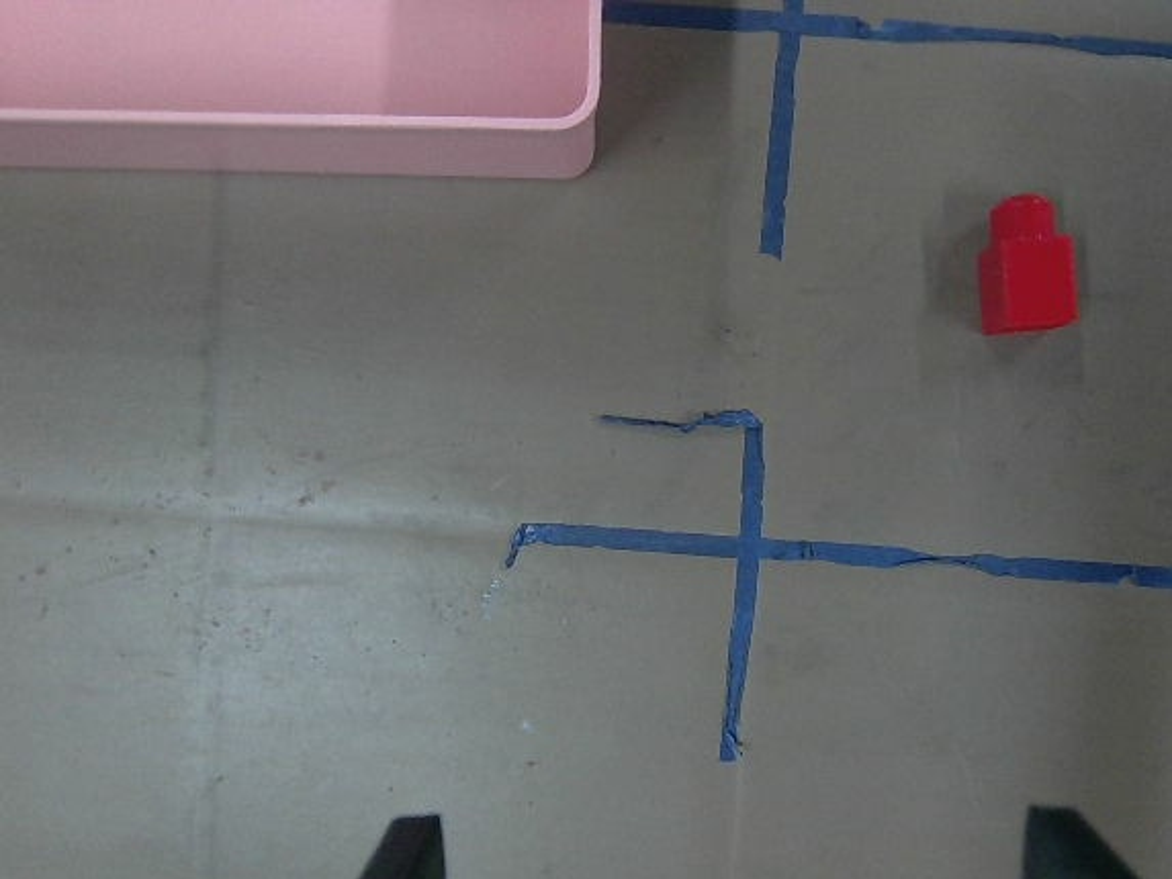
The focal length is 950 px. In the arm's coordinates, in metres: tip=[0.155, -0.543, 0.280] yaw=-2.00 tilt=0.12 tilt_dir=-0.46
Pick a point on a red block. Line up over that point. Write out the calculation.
Red block: at (1029, 264)
Spot straight below the gripper: (685, 618)
Error right in the image ≈ 0.148 m
Error up in the image ≈ 0.152 m
Image right, in the arm's axes = (cos(yaw), sin(yaw)) = (cos(-2.00), sin(-2.00)) = (-0.416, -0.909)
Image up, in the arm's axes = (-sin(yaw), cos(yaw)) = (0.909, -0.416)
Move = error right * image right + error up * image up = 0.148 * (-0.416, -0.909) + 0.152 * (0.909, -0.416) = (0.077, -0.198) m
Target = tip + move = (0.155, -0.543) + (0.077, -0.198) = (0.232, -0.741) m
Distance to move = sqrt(0.077^2 + (-0.198)^2) = 0.212 m
Lined up to begin with (within 0.02 m)? 0.212 >= 0.02, so no
